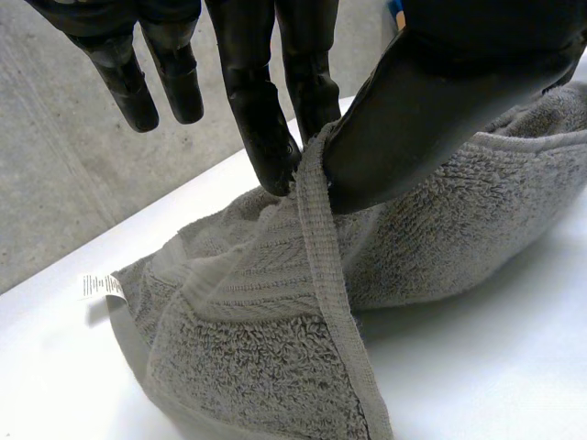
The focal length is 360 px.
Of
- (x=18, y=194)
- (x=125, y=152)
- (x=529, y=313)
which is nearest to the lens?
(x=529, y=313)

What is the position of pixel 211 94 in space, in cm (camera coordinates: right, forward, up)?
(-18.2, 78.9, 28.2)

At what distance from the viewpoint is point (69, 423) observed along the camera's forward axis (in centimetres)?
26.5

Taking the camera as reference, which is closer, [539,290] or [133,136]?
[539,290]

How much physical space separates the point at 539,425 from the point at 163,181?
0.688 metres

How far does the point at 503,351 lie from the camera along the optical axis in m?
0.219

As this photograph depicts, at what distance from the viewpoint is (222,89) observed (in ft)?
2.644

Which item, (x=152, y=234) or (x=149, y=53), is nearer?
(x=152, y=234)

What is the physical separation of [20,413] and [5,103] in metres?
0.464

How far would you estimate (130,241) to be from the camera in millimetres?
561

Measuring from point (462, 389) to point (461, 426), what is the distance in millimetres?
22

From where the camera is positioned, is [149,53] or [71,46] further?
[149,53]

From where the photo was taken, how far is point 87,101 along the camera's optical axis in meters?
0.613

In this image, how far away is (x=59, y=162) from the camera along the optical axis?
1.924 feet

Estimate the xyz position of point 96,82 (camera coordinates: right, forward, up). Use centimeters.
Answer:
(-34.4, 62.1, 24.4)

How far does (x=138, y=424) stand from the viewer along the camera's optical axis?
0.810 ft

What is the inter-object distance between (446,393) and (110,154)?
2.117 feet

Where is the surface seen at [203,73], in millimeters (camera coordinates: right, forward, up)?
(-196, 771, 322)

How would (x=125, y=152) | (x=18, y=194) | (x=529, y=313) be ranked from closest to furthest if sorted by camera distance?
(x=529, y=313) < (x=18, y=194) < (x=125, y=152)

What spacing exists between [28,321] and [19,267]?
0.560 feet

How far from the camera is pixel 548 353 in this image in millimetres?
210

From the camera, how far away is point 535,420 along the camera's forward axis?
18.2cm
